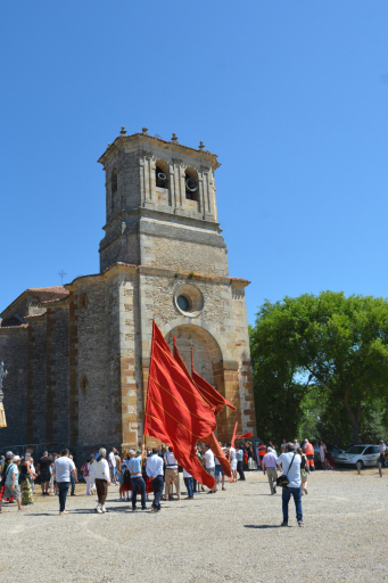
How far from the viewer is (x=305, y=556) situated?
704cm

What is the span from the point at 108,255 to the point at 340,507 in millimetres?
17208

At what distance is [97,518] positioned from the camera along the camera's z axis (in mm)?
11059

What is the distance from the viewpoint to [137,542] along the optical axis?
27.3 feet

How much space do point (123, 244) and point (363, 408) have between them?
72.7 ft

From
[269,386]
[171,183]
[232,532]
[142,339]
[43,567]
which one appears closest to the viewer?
[43,567]

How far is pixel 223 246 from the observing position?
26147 mm

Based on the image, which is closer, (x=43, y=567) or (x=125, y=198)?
(x=43, y=567)

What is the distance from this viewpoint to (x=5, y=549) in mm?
8101

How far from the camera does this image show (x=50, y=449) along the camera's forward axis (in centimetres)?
2326

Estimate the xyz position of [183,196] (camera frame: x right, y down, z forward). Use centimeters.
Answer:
(-54, -493, 2587)

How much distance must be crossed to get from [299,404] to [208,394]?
19292 millimetres

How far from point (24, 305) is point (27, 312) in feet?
2.90

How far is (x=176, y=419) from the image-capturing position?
1297 cm

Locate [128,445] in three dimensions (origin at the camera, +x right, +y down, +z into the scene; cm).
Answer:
(-260, 606, 1953)

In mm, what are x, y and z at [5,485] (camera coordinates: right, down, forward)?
(-5118, 5253, 13378)

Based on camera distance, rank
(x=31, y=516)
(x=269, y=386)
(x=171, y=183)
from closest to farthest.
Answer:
1. (x=31, y=516)
2. (x=171, y=183)
3. (x=269, y=386)

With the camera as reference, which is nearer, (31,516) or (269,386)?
(31,516)

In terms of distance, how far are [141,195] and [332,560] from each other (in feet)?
66.0

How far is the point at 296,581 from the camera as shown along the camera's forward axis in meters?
5.88

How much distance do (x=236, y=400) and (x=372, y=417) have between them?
25724 millimetres

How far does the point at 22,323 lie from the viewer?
29.8 m

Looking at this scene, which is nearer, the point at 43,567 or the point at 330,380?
the point at 43,567
